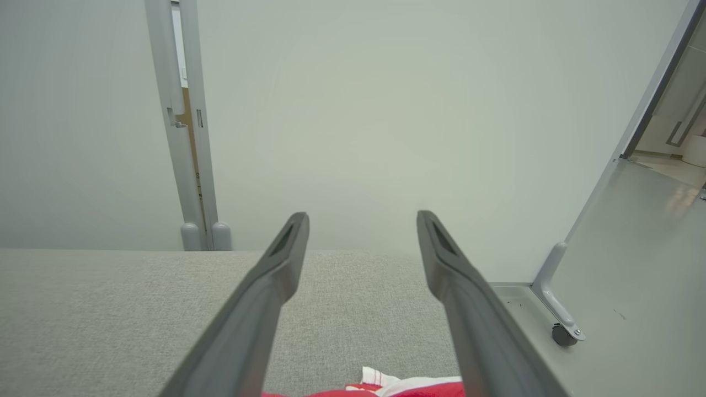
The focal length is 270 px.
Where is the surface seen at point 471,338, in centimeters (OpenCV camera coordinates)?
(2.8, 3.2, 6.2)

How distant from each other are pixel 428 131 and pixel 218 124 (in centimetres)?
45.6

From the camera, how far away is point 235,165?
604 millimetres

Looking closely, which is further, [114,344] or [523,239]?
[523,239]

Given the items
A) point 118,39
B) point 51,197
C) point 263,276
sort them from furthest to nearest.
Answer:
point 51,197
point 118,39
point 263,276

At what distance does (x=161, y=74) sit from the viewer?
49.7 centimetres

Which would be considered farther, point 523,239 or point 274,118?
point 523,239

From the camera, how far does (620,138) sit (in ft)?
2.22

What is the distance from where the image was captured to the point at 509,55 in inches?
22.23

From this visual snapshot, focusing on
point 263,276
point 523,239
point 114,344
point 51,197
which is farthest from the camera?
point 523,239

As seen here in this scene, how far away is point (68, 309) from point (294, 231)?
1.059 feet

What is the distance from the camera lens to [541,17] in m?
0.53

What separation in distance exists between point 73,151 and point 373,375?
27.45 inches

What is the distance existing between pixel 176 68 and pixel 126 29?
9.5cm

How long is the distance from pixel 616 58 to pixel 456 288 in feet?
2.73

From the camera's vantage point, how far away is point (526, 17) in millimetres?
532

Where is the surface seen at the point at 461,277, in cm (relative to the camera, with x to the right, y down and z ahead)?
(3.0, 2.2, 7.6)

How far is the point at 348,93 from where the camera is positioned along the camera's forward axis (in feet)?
1.86

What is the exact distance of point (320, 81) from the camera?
548 millimetres

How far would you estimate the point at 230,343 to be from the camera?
61 millimetres

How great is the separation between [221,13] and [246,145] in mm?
243

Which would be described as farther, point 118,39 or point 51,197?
point 51,197

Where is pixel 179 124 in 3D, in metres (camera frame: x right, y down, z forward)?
(-0.350, -0.147, 0.545)
